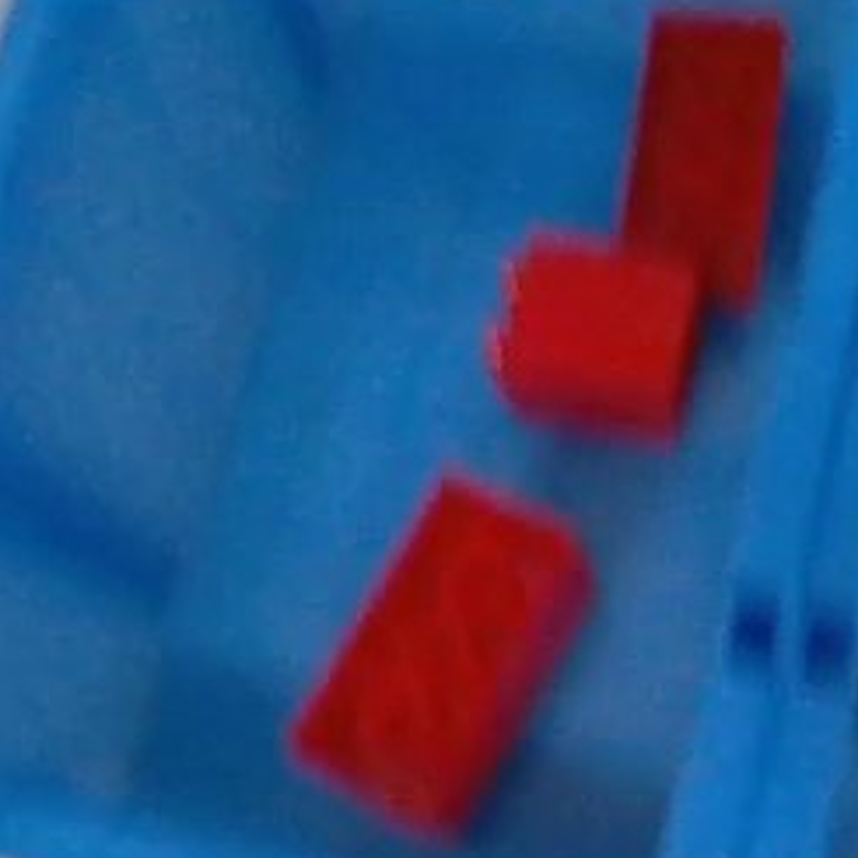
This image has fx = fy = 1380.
Is the small red lego at (597, 337) thinner than 2 cm in width? Write 1 for yes and 0 for no.

0

In this wrist photo, which way must the small red lego at (597, 337) be shifted sideways to sit at the horizontal centre?

left

